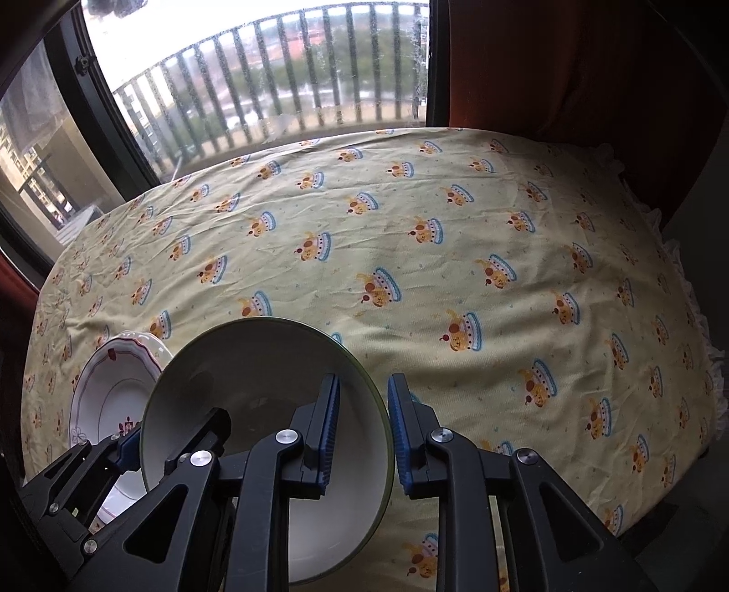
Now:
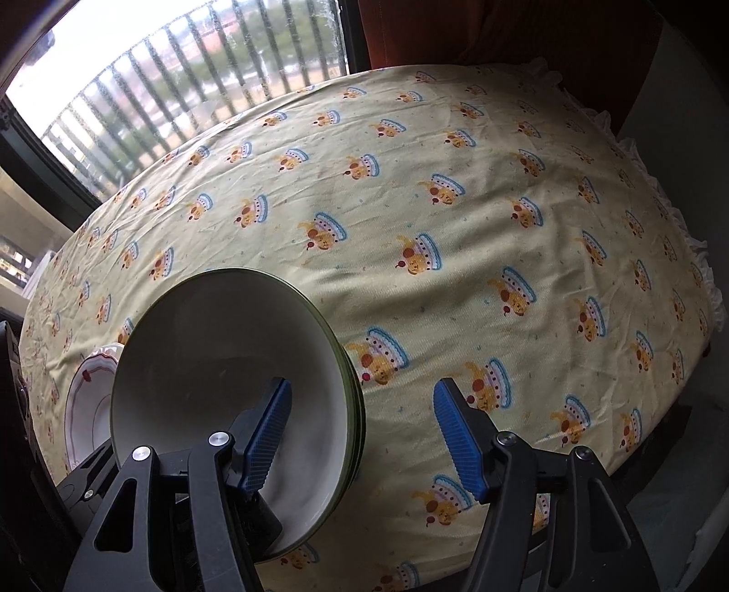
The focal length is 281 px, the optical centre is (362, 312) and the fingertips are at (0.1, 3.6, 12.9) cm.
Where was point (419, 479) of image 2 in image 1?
[413, 533]
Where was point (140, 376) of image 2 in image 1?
[180, 388]
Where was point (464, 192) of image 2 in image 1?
[516, 279]
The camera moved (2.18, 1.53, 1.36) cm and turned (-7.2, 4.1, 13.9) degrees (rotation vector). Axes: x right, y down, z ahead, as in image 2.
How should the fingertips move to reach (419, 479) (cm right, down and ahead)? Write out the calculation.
Same point in image 1: (413, 533)
Lens distortion: too large to triangulate
Depth ≈ 16.2 cm
Right of the camera ≈ 3.9 cm
Down from the camera ≈ 11.2 cm
Offset = (right, down, depth) − fingertips = (3.9, 11.2, 16.2) − (0.1, 3.6, 12.9) = (3.8, 7.6, 3.3) cm
Between the fingers? no
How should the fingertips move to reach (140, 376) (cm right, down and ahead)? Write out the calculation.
Same point in image 1: (180, 388)
Lens distortion: too large to triangulate
Depth ≈ 11.8 cm
Right of the camera ≈ -12.4 cm
Down from the camera ≈ 3.6 cm
Offset = (right, down, depth) − fingertips = (-12.4, 3.6, 11.8) − (0.1, 3.6, 12.9) = (-12.5, 0.0, -1.1) cm
Between the fingers? no
